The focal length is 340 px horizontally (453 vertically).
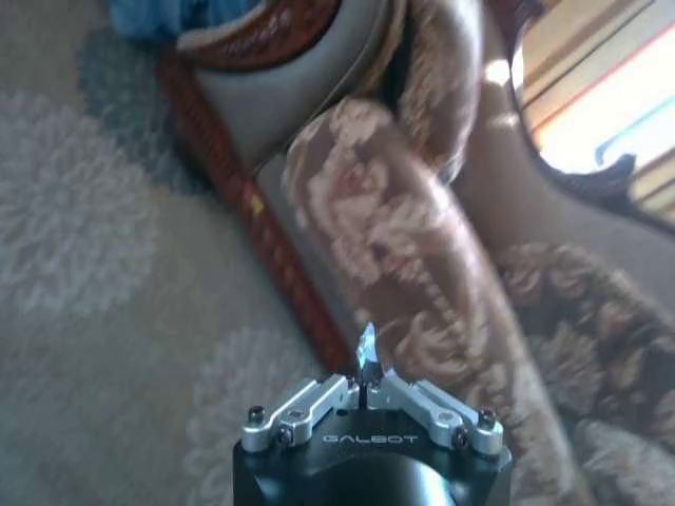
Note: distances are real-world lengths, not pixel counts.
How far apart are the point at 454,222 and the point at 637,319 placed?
927 millimetres

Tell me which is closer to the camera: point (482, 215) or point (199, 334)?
point (199, 334)

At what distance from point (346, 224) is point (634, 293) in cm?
119.0

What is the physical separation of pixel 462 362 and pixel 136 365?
1.950 ft

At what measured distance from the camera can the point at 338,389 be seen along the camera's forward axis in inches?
6.35

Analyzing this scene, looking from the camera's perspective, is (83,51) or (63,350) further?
(83,51)

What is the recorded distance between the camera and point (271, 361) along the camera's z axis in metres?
0.828

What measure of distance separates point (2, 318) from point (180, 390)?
0.867ft

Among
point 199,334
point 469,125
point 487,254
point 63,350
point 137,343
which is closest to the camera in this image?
point 63,350

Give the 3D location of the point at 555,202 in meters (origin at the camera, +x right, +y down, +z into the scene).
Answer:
(0.857, -0.161, 1.383)

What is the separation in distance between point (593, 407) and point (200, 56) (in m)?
1.496

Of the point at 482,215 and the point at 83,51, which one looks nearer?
the point at 83,51

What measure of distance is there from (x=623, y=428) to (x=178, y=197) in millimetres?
1578

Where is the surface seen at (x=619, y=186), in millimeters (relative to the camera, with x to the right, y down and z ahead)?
(1102, -209, 1363)

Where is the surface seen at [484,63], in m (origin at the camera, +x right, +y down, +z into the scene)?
(0.531, -0.540, 1.285)

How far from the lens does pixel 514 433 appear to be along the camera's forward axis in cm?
68.5

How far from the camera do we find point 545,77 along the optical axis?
1.748 meters

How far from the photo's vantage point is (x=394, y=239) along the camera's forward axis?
63.6 centimetres

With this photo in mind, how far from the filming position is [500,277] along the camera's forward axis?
119.8 cm

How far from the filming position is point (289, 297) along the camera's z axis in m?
0.806

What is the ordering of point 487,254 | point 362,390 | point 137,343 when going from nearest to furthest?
point 362,390, point 137,343, point 487,254

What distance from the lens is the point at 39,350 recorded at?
497 millimetres

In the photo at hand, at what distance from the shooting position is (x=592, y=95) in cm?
172.3
